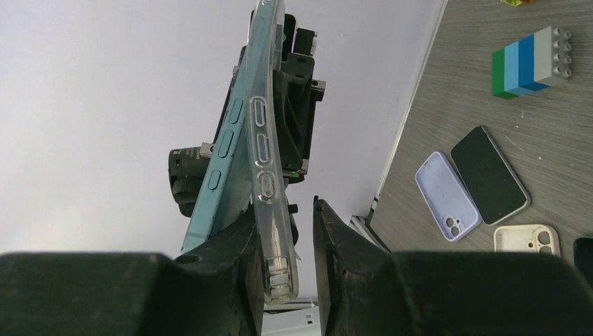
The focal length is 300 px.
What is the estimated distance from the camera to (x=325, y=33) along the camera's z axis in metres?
0.618

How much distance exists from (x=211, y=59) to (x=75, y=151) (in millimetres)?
323

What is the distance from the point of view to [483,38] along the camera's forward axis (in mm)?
485

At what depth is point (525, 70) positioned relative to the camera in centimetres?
38.2

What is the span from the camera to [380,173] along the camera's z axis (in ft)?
2.508

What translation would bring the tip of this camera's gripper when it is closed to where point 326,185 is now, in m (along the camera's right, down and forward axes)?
(0.073, 0.023, 0.608)

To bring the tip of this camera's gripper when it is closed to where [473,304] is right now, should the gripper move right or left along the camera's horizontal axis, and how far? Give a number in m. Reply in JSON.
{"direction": "right", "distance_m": 0.021}

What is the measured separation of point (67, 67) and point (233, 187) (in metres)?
0.599

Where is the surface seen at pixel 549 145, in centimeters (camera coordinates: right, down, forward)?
(31.4, -2.9, 37.4)

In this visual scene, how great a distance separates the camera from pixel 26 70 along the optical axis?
0.519m

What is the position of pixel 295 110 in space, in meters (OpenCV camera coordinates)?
(-0.002, -0.043, 0.225)

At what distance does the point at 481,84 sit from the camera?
0.478 meters

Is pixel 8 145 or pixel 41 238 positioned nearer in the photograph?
pixel 8 145

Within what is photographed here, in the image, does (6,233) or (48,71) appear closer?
(48,71)

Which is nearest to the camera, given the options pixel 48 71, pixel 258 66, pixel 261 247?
pixel 261 247

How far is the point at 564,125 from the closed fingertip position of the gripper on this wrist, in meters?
0.394

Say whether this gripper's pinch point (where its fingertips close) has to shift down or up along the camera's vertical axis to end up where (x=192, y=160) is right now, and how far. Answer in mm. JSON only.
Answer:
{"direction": "up", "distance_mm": 25}

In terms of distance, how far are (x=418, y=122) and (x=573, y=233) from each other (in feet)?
1.066

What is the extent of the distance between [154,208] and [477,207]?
633mm

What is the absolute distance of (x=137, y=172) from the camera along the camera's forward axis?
63.3 centimetres

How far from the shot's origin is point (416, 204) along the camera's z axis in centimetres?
58.8

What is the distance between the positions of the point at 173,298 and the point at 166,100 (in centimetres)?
62.5

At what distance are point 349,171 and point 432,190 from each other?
0.810 feet

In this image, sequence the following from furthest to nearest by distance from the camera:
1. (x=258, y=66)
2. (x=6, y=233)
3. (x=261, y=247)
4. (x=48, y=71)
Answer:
(x=6, y=233) → (x=48, y=71) → (x=258, y=66) → (x=261, y=247)

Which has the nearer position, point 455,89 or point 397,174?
point 455,89

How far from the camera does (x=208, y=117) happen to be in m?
0.626

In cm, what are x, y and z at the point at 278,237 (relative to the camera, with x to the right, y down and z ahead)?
(-0.7, 2.3, 10.2)
